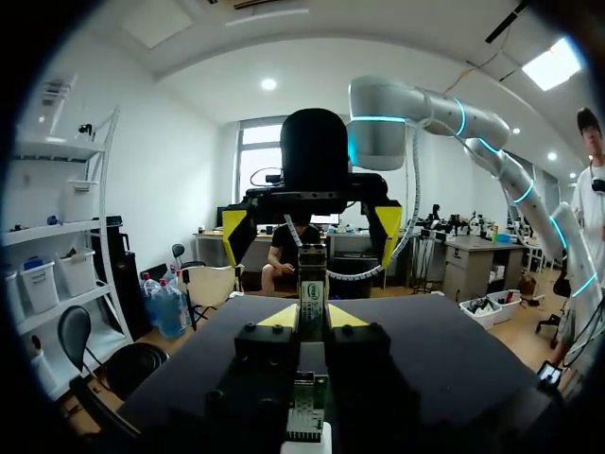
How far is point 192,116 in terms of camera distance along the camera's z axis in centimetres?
213.4

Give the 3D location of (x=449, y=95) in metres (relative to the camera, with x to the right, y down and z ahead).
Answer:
(1.760, -1.739, 1.620)

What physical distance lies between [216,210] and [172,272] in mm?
1645

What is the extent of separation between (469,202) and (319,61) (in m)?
2.956

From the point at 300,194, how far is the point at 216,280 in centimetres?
126.6

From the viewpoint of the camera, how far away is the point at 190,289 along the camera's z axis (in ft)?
3.748

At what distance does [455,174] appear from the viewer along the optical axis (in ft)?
8.155

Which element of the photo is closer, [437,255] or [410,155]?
[437,255]

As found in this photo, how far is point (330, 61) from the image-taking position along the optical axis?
153.3 centimetres

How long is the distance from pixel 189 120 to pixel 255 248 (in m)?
2.174

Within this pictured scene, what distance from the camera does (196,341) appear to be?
1.051 feet

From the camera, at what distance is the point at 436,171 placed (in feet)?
8.433

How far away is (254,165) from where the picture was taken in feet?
10.255

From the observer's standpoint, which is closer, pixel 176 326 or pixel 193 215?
pixel 176 326

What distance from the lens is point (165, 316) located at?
1210 millimetres

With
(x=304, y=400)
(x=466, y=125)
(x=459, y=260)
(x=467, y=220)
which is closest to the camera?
(x=304, y=400)

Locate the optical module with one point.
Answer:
[310,285]

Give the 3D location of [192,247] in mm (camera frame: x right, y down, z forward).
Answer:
(-1697, 228, 2463)
